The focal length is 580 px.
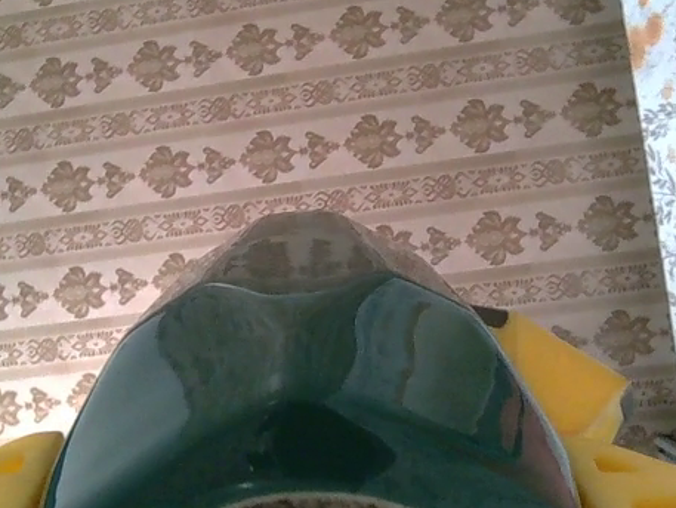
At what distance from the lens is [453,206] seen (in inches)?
28.74

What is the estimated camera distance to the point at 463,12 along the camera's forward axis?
0.73 m

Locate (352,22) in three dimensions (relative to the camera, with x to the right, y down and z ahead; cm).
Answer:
(1.8, -29.4, 73.4)

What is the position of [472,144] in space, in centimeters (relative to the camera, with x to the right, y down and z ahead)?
(16.7, -13.7, 72.9)

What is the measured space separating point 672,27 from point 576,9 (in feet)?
0.61

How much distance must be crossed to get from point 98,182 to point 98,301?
0.16 metres

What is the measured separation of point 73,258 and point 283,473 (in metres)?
0.76

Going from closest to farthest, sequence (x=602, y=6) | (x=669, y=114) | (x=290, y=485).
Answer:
(x=290, y=485) → (x=669, y=114) → (x=602, y=6)

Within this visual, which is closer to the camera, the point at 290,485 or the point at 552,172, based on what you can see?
the point at 290,485

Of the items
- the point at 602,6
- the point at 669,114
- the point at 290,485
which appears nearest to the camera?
the point at 290,485

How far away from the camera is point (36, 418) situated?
0.74 m

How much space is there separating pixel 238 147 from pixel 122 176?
0.525 ft

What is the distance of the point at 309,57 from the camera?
0.73 m

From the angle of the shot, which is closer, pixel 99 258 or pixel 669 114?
pixel 669 114

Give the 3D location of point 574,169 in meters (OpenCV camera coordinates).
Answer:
(0.290, -0.104, 0.726)

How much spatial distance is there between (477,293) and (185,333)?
0.68m

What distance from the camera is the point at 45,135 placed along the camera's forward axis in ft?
2.44

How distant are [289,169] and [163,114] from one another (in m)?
0.18

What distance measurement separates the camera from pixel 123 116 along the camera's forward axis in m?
0.74

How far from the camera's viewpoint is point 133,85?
74.1cm

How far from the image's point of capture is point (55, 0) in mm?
744

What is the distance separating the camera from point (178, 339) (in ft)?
0.27

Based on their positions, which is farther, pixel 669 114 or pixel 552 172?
pixel 552 172
